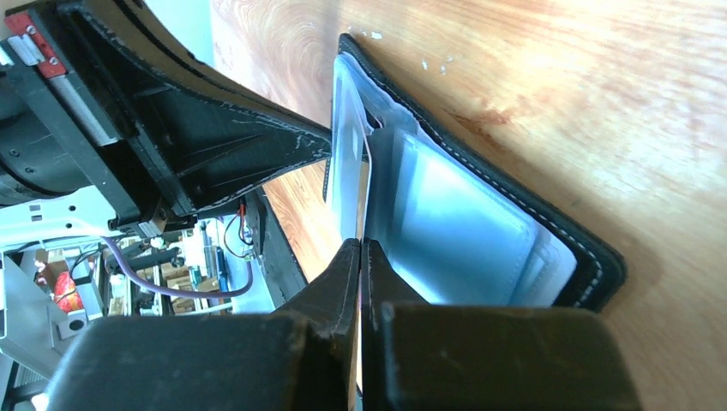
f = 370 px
The distance of the surface at 445,16 from the surface at 672,117 is about 75 mm.
Seen from the camera, the surface at 358,157 lies at a depth of 148 mm.
The scene depth at the surface at 447,187 is 114 mm.
A straight line from the surface at 482,171 to the surface at 447,187 would be 14 mm long.
